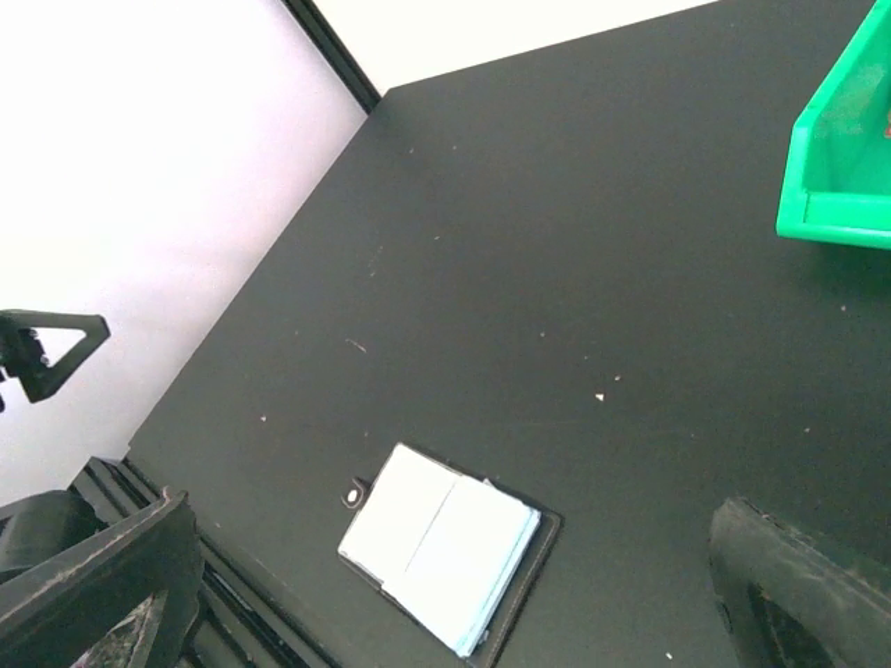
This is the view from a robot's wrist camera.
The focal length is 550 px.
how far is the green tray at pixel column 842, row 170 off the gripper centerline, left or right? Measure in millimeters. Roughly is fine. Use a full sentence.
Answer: The left/right displacement of the green tray relative to the tool tip is 257 millimetres to the right.
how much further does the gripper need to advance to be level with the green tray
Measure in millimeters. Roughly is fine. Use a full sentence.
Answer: To be level with the green tray, the gripper must still advance 299 millimetres.
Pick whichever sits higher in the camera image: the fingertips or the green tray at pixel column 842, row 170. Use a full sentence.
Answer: In the camera image, the green tray at pixel column 842, row 170 appears higher than the fingertips.
